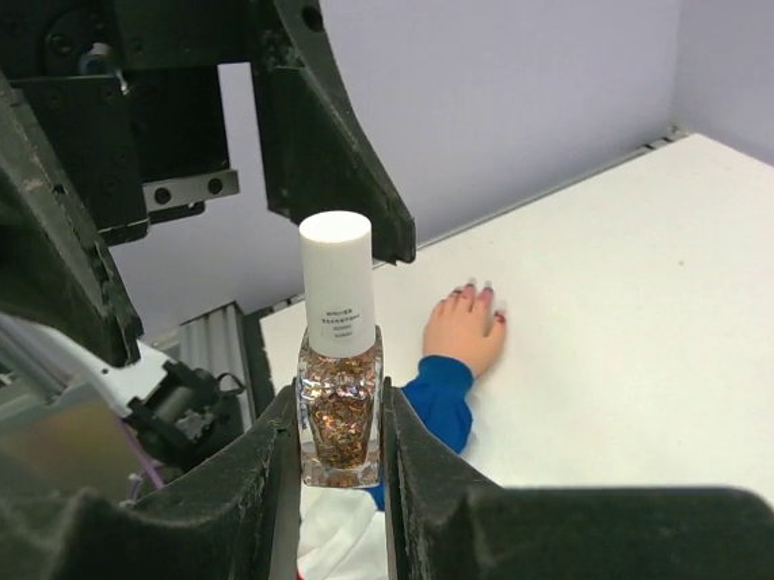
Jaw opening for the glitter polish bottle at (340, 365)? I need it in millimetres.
Approx. 19 millimetres
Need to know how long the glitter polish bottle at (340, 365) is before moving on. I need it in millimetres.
Approx. 66 millimetres
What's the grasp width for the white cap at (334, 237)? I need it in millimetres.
Approx. 14 millimetres
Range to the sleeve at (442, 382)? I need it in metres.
Approx. 0.53 metres
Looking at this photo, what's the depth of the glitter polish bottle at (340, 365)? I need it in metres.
Approx. 0.12 metres
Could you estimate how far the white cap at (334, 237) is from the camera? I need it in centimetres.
Approx. 11 centimetres
